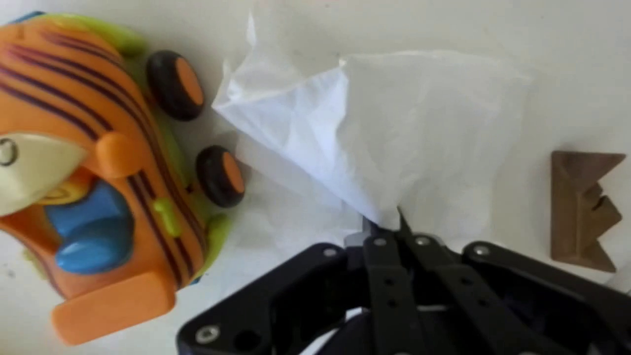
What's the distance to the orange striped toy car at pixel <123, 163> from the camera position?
12 centimeters.
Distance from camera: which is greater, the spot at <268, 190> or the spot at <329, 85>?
The spot at <268, 190>.
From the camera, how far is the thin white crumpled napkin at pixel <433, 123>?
16 centimeters.
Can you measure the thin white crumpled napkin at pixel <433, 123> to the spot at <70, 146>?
14 centimeters.
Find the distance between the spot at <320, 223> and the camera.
19 centimeters.
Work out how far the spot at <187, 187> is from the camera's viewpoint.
16 centimeters.
